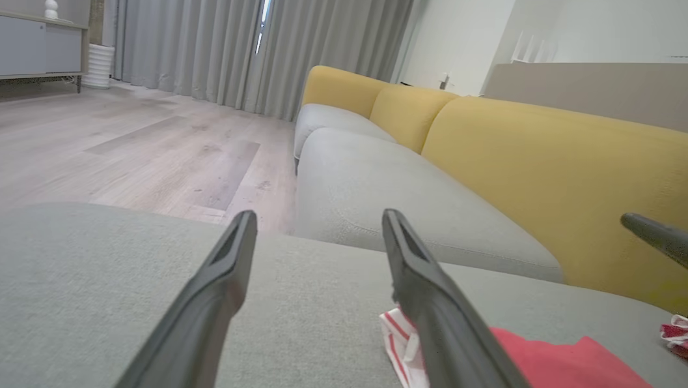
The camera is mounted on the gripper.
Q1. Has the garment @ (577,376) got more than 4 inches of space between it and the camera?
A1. yes

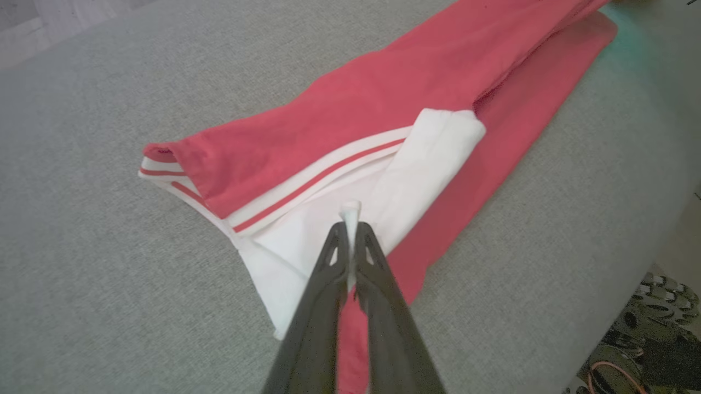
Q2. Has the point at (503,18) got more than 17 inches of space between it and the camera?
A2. no

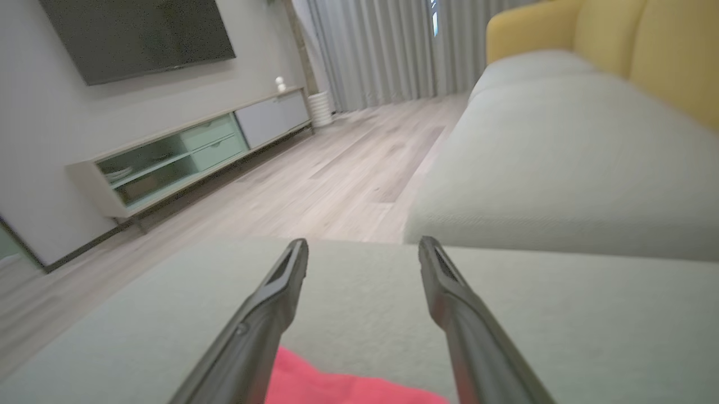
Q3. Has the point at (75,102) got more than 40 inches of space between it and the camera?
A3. yes

